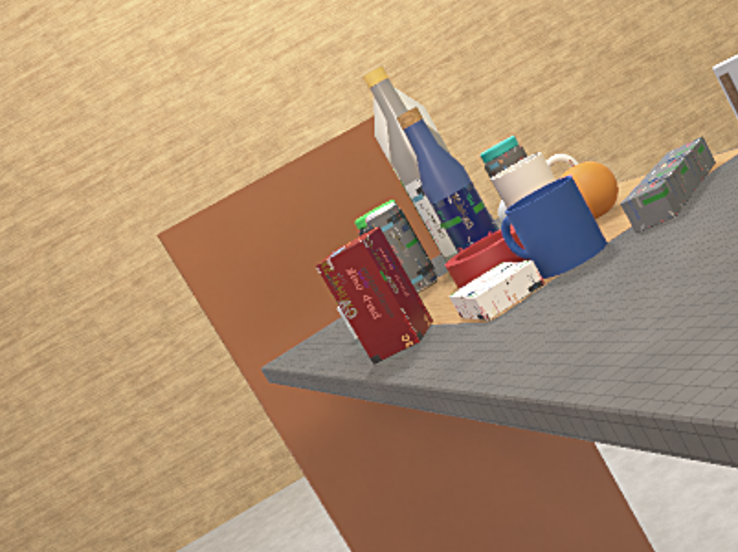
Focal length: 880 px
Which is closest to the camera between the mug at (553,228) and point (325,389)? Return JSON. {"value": "mug at (553,228)"}
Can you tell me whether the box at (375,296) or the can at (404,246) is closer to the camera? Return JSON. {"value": "box"}
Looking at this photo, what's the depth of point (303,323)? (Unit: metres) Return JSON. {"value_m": 1.614}
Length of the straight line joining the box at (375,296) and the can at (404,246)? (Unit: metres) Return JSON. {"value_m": 0.318}
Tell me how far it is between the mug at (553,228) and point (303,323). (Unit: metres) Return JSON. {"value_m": 0.792}
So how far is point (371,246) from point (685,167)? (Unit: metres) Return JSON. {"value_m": 0.349}
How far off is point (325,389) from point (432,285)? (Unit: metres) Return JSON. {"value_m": 0.258}
